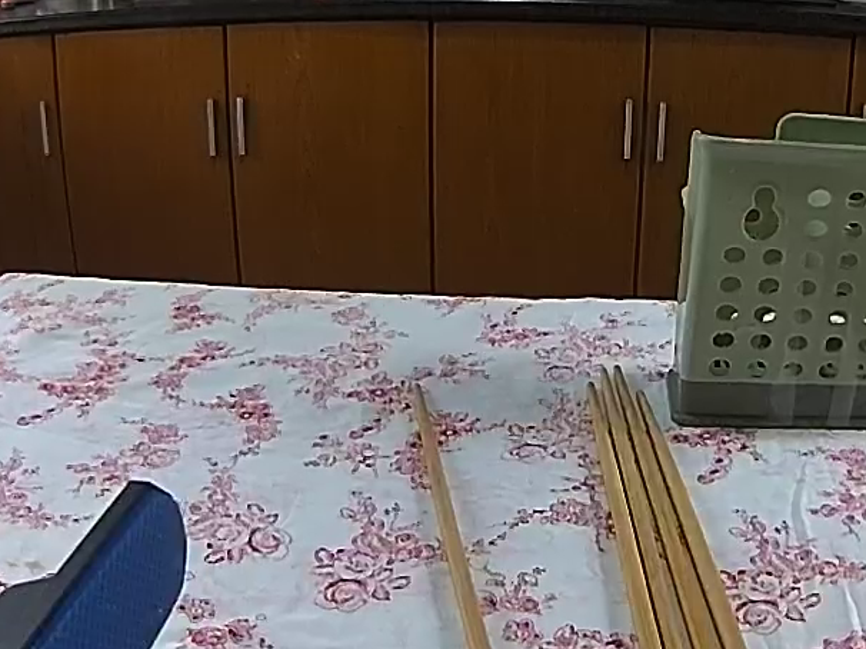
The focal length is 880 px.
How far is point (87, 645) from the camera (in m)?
0.081
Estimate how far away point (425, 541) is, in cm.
32.2
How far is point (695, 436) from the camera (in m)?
0.404
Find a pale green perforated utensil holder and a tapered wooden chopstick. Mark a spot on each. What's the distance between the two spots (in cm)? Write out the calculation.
Pale green perforated utensil holder: at (820, 240), depth ≈ 38.0 cm
Tapered wooden chopstick: at (423, 415), depth ≈ 40.6 cm
Offset in the image plane ≈ 19.8 cm
Depth offset = 40.6 - 38.0 = 2.6 cm
Distance = sqrt(offset in the image plane^2 + depth offset^2) = sqrt(19.8^2 + 2.6^2) = 20.0 cm
